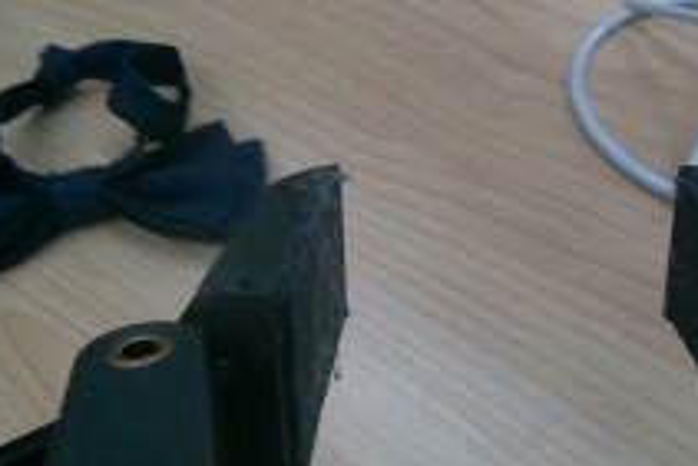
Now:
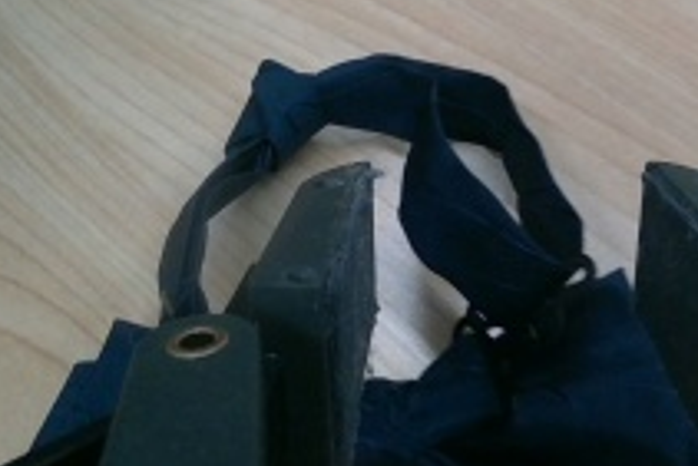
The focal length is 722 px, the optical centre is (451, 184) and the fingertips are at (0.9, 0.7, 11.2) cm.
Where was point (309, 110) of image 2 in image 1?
[71, 71]
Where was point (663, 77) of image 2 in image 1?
[283, 49]
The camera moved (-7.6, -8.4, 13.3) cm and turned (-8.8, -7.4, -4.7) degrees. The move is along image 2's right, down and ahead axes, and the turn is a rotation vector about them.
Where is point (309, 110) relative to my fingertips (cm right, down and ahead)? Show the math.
Match in image 1: (71, 71)
Lens distortion: small
With the camera's turn undone = (71, 71) rotated by (8.8, 7.4, 4.7) degrees = (186, -63)
Disparity in y = -63 − 110 = -173 px
Pixels from centre = -63 − 184 = -247 px
Depth = (focal length × move down − pixels from centre × move ahead) ÷ disparity = (722 × (-8.4) − (-247) × 13.3) ÷ (-173) = (-6064.8 − (-3285.1)) ÷ (-173) = -2779.7 ÷ (-173) = 16.1 cm
Right of the camera = (x − centre x) × depth ÷ focal length = (309 − 451) × 16.1 ÷ 722 = -3.2 cm
Down from the camera = (y − centre y) × depth ÷ focal length = (110 − 184) × 16.1 ÷ 722 = -1.7 cm
Offset = (right, down, depth) − fingertips = (-3.2, -1.7, 16.1) − (0.9, 0.7, 11.2) = (-4.1, -2.4, 4.9) cm
Between the fingers? no
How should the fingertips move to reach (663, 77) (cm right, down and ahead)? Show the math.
Match in image 1: (283, 49)
Lens distortion: small
With the camera's turn undone = (283, 49) rotated by (8.8, 7.4, 4.7) degrees = (390, -76)
Disparity in x = 390 − 663 = -273 px
Pixels from centre = 390 − 451 = -61 px
Depth = (focal length × move right − pixels from centre × move ahead) ÷ disparity = (722 × (-7.6) − (-61) × 13.3) ÷ (-273) = (-5487.2 − (-811.3)) ÷ (-273) = -4675.9 ÷ (-273) = 17.1 cm
Right of the camera = (x − centre x) × depth ÷ focal length = (663 − 451) × 17.1 ÷ 722 = 5.0 cm
Down from the camera = (y − centre y) × depth ÷ focal length = (77 − 184) × 17.1 ÷ 722 = -2.5 cm
Offset = (right, down, depth) − fingertips = (5.0, -2.5, 17.1) − (0.9, 0.7, 11.2) = (4.1, -3.2, 5.9) cm
Between the fingers? no
